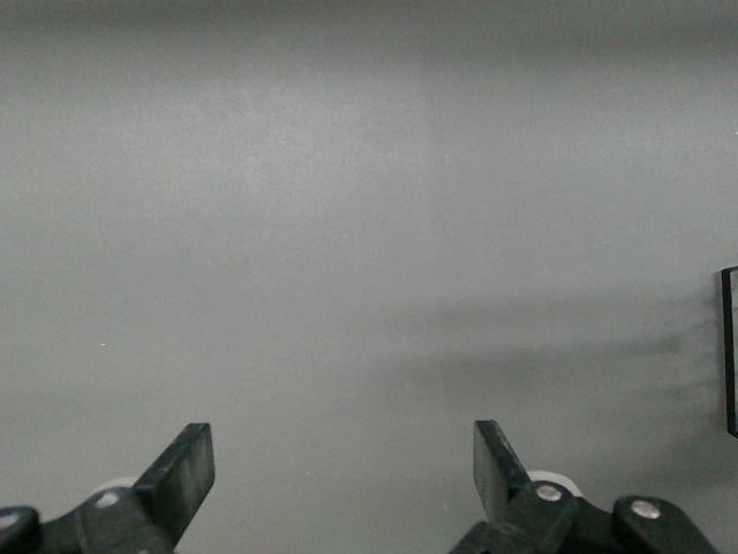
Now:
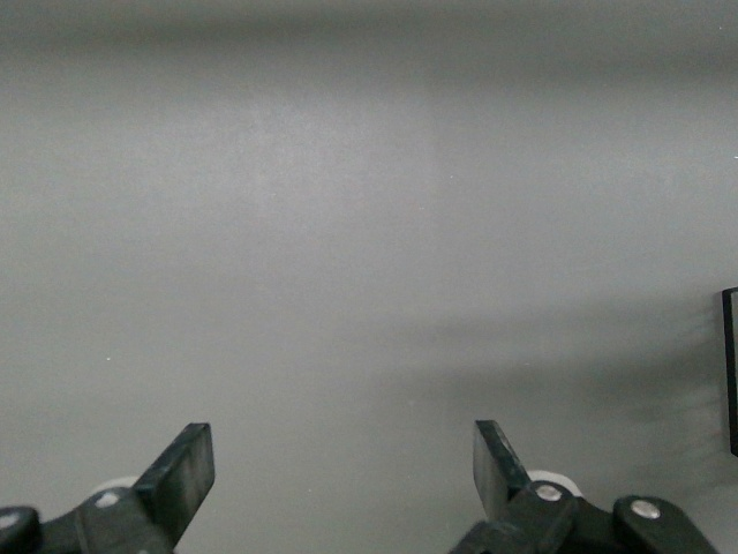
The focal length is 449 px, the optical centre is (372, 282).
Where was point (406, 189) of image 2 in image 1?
[401, 169]
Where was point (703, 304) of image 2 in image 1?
[702, 283]
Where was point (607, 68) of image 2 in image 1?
[606, 42]
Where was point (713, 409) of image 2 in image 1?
[710, 388]
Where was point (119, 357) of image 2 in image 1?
[113, 342]
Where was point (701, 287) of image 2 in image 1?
[700, 267]
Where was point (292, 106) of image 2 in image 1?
[283, 85]
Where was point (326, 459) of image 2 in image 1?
[324, 443]
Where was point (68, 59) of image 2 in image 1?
[51, 37]
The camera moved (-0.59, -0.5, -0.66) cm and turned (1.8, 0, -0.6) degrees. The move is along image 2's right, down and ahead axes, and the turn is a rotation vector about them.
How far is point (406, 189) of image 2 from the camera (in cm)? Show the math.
Same point in image 1: (401, 169)
Lens distortion: small
Without the rotation = (401, 169) rotated by (-1.8, 0, 0.6) degrees = (402, 184)
Disparity in y = 184 - 189 = -5 px, too small to triangulate
Depth ≈ 54.9 cm
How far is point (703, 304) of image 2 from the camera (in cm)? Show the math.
Same point in image 1: (702, 283)
Lens distortion: small
Without the rotation = (702, 283) rotated by (-1.8, 0, 0.6) degrees = (702, 301)
Disparity in y = 301 - 304 = -3 px, too small to triangulate
Depth ≈ 56.3 cm
